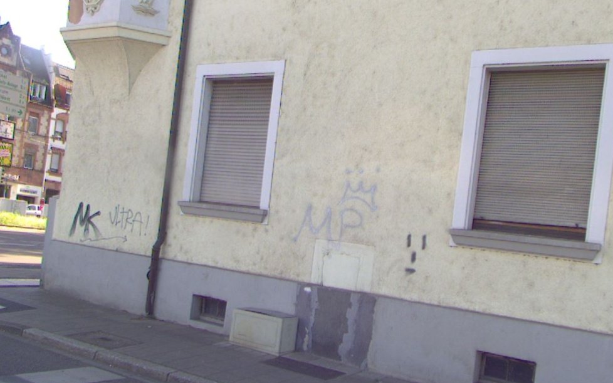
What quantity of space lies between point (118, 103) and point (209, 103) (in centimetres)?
178

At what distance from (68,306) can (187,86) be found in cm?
364

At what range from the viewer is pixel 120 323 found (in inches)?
326

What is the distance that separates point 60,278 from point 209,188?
3.19 meters

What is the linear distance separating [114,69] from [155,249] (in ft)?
9.55

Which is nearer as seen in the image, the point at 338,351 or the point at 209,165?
the point at 338,351

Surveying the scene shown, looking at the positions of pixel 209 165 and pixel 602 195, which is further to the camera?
pixel 209 165

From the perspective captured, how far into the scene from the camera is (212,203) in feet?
29.0

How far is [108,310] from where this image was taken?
363 inches

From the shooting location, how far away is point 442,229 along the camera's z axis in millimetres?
6921

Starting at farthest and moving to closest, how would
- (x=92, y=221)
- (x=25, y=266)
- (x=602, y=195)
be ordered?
(x=25, y=266)
(x=92, y=221)
(x=602, y=195)

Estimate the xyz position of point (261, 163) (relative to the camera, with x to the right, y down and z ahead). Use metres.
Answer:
(-0.62, -0.36, 8.50)

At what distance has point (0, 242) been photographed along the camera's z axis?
73.4ft

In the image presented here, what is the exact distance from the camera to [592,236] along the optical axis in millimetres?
6104

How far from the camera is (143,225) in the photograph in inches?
366

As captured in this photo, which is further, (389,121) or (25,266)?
(25,266)

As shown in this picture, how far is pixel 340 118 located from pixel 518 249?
2.64 m

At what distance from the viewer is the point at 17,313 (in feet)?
27.5

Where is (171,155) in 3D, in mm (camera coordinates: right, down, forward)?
(-1953, -489, 8971)

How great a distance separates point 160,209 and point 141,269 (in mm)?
907

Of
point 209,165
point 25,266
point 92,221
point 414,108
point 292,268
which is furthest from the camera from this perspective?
point 25,266

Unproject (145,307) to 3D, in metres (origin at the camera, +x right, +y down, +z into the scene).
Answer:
(-2.38, 1.64, 9.01)

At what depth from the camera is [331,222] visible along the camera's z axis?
25.1 feet
